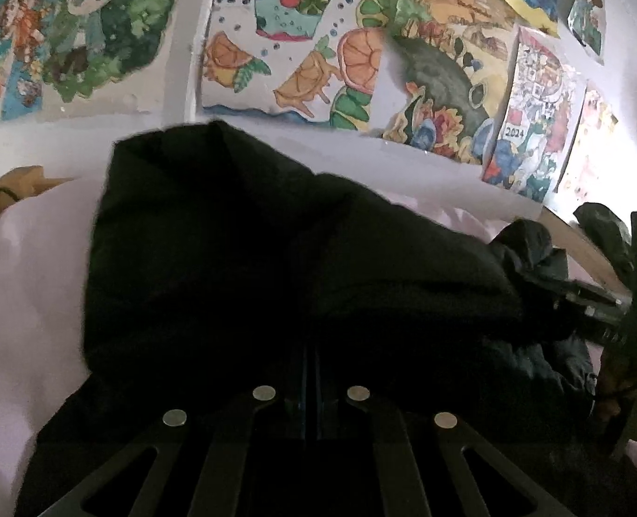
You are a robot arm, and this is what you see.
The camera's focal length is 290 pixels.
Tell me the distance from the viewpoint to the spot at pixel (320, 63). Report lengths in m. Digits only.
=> 0.346
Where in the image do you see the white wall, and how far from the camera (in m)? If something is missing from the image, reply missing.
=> (178, 101), 0.336 meters
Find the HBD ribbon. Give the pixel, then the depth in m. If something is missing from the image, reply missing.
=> missing
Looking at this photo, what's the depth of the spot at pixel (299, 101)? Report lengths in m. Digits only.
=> 0.373
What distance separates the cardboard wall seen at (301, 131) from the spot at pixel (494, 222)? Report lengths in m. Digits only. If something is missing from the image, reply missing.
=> missing
